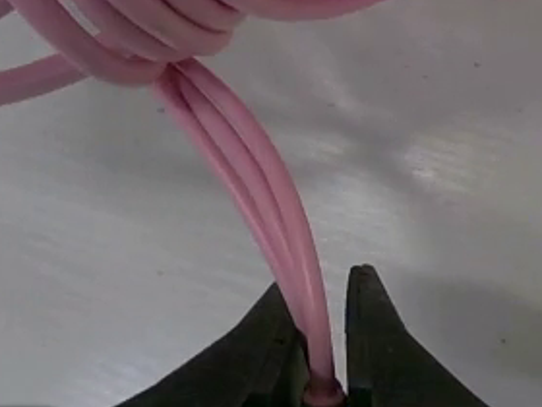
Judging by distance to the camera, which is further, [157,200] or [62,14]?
[157,200]

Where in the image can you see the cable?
(266, 183)

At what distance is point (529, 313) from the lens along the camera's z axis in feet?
0.637

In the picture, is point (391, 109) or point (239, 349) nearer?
point (239, 349)

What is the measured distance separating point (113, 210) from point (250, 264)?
0.146 feet

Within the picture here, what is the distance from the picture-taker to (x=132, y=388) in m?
0.228

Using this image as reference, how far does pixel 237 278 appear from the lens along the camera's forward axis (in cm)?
21.8

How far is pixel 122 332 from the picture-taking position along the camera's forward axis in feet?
0.748

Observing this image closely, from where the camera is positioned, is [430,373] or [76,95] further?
[76,95]

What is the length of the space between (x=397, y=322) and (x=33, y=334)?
0.157 m

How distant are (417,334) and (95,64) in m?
0.125

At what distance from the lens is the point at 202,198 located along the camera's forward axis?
22.1 centimetres

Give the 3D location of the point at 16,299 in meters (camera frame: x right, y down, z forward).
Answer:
(-0.076, 0.029, 0.238)

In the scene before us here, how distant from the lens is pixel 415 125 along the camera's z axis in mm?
203

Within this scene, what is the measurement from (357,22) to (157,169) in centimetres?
7.1

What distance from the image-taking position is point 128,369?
22.8 cm

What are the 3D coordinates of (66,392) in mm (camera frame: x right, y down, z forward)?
(-60, 56, 234)

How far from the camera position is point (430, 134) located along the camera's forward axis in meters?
0.201
